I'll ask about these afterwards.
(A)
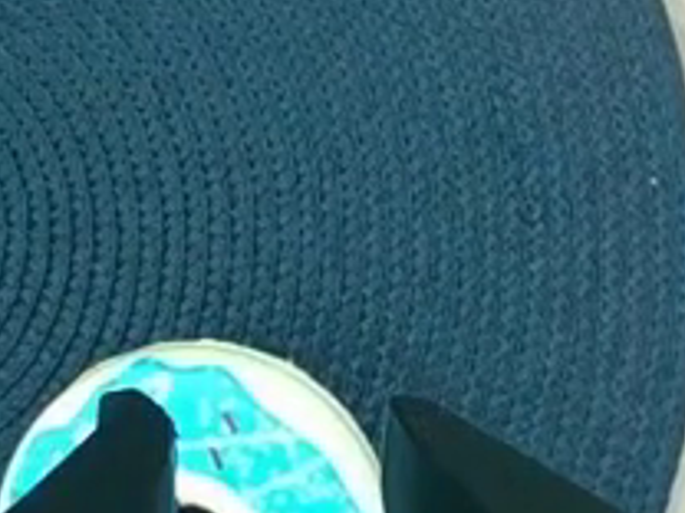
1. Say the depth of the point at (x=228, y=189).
9.6 inches
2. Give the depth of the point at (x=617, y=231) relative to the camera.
9.4 inches
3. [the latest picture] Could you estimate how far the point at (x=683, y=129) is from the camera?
9.5 inches
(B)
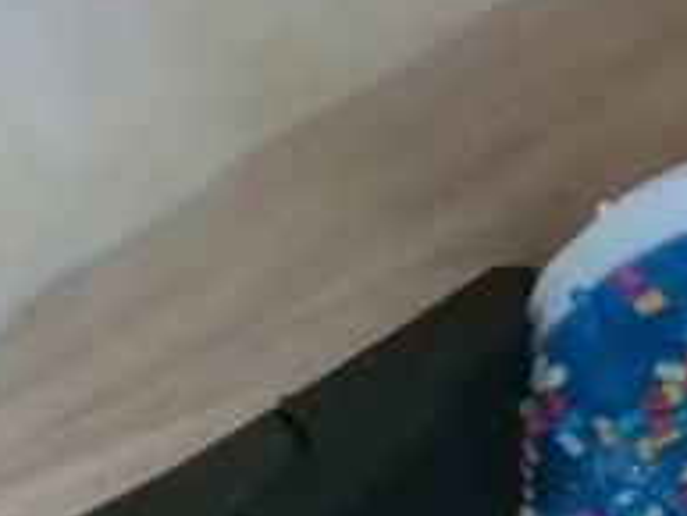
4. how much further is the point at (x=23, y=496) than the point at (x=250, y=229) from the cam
1.2 inches
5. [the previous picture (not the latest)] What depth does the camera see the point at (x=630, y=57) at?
9.6 inches
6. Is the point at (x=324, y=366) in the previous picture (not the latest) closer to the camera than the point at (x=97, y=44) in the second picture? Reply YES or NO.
NO
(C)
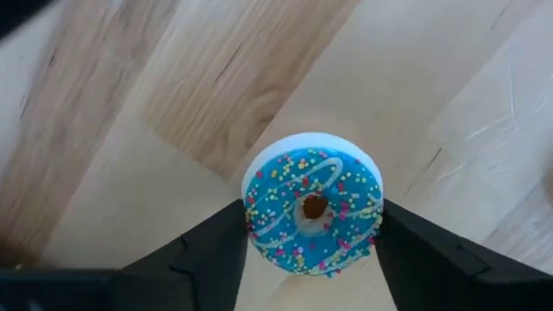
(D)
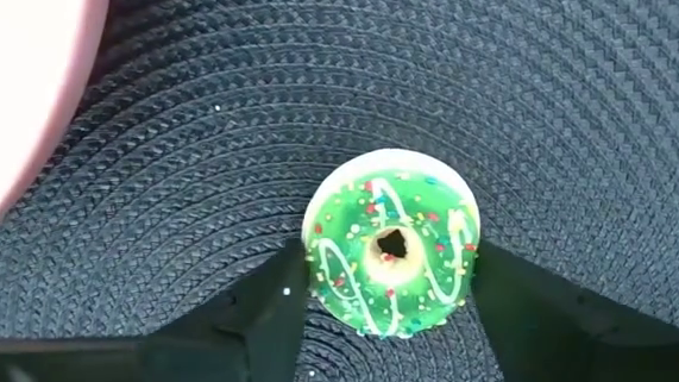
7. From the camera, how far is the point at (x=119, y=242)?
4.8 inches
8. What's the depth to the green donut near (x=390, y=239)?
3.9 inches
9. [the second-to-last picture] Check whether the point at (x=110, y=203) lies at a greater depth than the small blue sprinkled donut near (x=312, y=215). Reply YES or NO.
YES
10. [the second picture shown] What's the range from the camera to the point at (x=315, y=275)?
5.0 inches
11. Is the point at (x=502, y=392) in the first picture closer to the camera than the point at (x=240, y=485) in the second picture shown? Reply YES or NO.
NO
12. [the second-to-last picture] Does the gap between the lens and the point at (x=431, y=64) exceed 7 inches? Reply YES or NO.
NO
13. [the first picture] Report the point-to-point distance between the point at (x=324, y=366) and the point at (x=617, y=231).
2.7 inches
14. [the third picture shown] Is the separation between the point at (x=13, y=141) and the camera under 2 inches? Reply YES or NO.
NO
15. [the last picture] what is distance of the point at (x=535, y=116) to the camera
4.2 inches
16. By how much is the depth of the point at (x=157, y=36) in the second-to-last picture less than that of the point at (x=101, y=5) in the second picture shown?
0.8 inches
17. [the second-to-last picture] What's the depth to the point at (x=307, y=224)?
3.8 inches
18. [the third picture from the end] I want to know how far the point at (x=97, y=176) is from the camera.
5.0 inches
